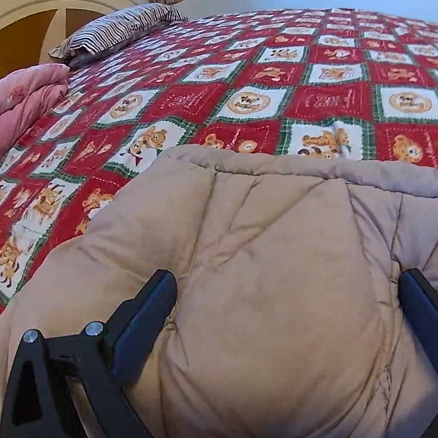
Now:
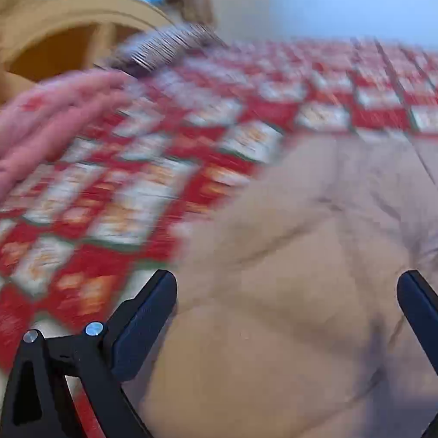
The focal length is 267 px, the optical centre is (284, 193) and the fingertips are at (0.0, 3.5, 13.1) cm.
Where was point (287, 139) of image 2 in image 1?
[190, 143]
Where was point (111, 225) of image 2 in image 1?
[2, 268]
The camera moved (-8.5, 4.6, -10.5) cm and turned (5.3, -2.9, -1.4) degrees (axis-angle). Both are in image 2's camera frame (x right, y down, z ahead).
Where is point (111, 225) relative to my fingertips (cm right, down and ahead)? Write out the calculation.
Same point in image 1: (2, 268)
Lens distortion: too large to triangulate
Depth ≈ 25.3 cm
Right of the camera ≈ -19.5 cm
Down from the camera ≈ 3.6 cm
From the fingertips = (right, down, depth) − fingertips = (-19.5, 3.6, 25.3) − (0.0, 3.5, 13.1) = (-19.5, 0.1, 12.2) cm
Between the fingers? no
